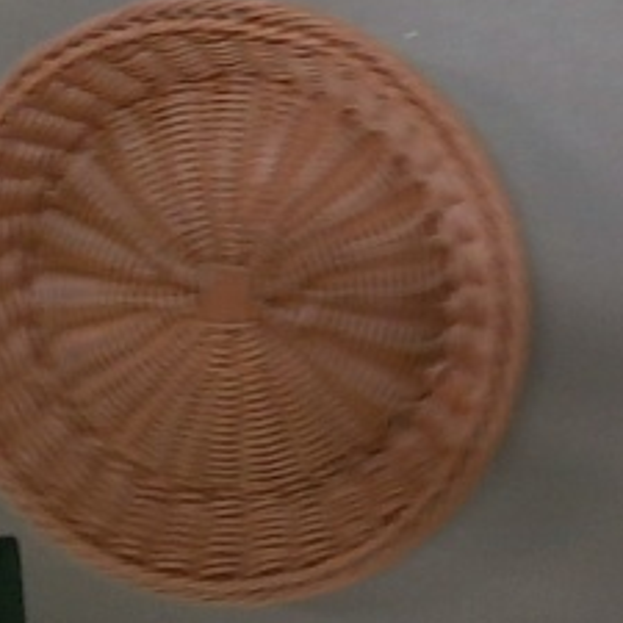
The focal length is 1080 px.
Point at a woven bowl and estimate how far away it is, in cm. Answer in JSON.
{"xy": [228, 269], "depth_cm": 54.7}
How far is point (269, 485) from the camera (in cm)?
55.6
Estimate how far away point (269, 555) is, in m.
0.533
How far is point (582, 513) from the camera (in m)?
0.559
